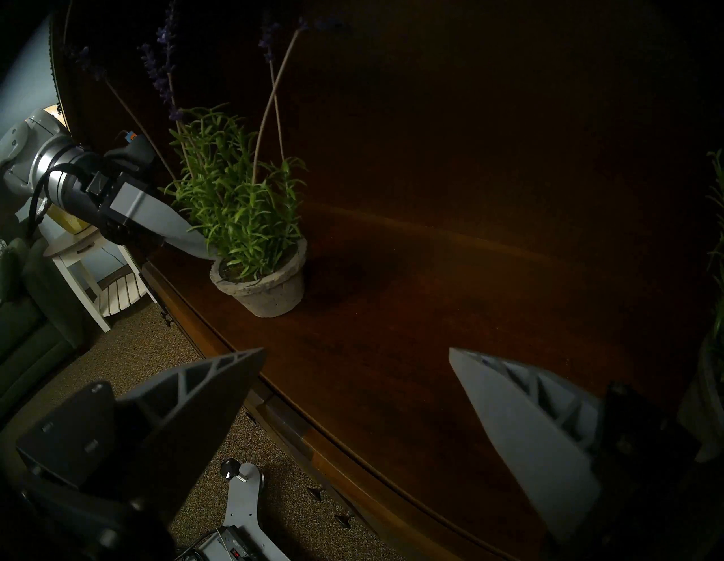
Tell me how far into the scene the surface at <578, 480> sits, measured from the camera. [cm] Roughly is fine. Just the number.

5

Tell me how far into the scene the surface at <403, 256> sits, measured from the camera. [cm] Roughly is fine. Just the number.

34

Tell me how far into the scene the surface at <305, 328> sits, measured from the camera. [cm] Roughly is fine. Just the number.

26

Tell me how far into the scene the surface at <426, 62> sits, measured from the camera. [cm] Roughly is fine. Just the number.

26

Tell me how far into the scene the surface at <451, 92> sits, measured from the camera. [cm] Roughly is fine. Just the number.

27

